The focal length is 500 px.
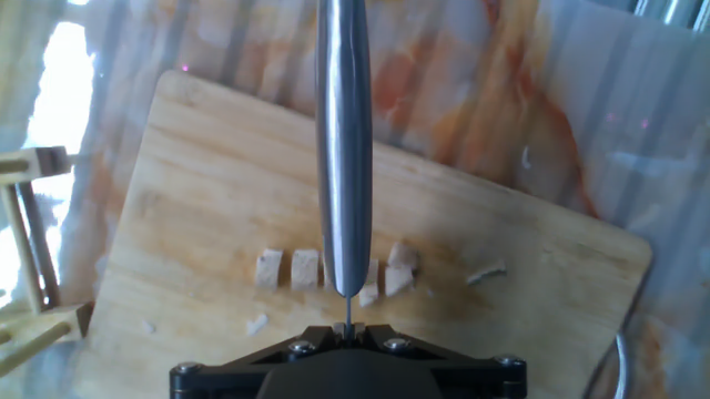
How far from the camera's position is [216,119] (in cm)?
32.2

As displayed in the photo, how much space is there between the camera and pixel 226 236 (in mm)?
332

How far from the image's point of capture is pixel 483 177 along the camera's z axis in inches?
13.31

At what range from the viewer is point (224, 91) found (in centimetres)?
32.0

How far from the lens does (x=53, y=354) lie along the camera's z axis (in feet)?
1.192

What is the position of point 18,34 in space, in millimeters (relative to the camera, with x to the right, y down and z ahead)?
(-228, -107, 335)

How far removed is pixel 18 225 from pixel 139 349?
0.390 ft

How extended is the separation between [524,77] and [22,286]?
37.7 cm

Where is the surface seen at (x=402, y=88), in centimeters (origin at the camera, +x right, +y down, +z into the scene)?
(2.9, -7.1, 33.2)

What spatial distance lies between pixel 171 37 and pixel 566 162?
0.902 ft

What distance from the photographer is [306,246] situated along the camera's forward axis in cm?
33.2

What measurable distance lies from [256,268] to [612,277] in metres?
0.230

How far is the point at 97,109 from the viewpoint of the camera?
34.1 cm

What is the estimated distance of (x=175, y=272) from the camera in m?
0.337

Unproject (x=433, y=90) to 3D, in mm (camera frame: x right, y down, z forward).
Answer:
(49, -69, 332)

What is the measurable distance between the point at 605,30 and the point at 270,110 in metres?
0.221

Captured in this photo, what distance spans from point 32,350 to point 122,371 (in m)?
0.057

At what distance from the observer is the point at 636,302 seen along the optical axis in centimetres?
34.6
